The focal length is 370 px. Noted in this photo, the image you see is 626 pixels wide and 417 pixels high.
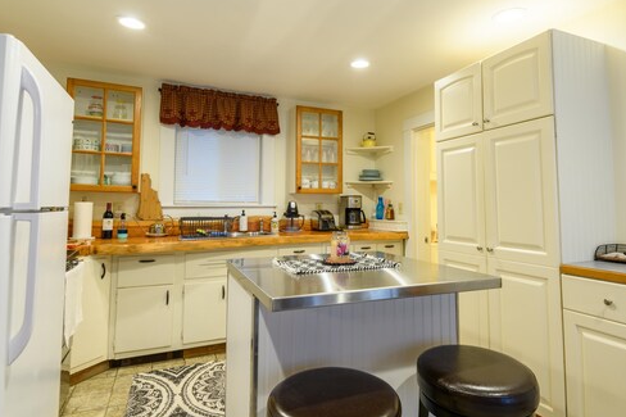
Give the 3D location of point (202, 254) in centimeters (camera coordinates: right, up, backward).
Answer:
(-88, -36, -304)

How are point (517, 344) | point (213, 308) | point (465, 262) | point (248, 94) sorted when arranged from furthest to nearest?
point (248, 94)
point (213, 308)
point (465, 262)
point (517, 344)

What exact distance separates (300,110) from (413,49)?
1487 mm

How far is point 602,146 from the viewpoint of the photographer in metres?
1.90

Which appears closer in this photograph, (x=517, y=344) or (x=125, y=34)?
(x=517, y=344)

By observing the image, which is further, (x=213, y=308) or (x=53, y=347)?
(x=213, y=308)

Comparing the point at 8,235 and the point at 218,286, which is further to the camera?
the point at 218,286

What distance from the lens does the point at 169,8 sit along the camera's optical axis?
220 cm

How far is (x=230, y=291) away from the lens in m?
1.81

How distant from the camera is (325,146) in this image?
13.3 feet

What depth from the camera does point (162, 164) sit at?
3493 mm

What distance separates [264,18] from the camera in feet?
7.48

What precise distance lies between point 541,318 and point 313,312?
4.31ft

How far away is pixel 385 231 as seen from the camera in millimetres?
3891

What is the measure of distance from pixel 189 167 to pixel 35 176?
2.54 meters

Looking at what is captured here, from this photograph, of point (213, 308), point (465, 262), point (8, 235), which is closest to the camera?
point (8, 235)

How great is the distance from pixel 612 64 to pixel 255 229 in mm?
3104

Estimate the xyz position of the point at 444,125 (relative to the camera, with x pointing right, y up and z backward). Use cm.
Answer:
(96, 61, -256)

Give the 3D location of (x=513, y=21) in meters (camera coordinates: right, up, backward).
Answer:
(1.28, 1.19, -2.18)

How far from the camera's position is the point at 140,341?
114 inches

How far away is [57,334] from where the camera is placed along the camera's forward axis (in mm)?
1612

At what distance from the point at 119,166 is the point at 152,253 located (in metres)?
1.01

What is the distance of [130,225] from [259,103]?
1.67m
